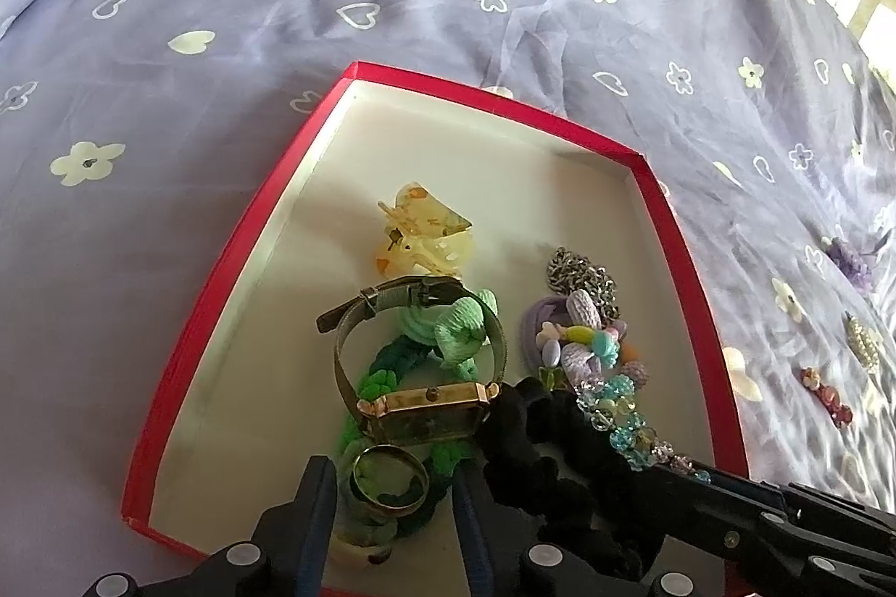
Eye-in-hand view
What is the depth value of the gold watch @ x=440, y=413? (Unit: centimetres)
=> 12 cm
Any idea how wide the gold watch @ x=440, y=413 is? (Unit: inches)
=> 2 in
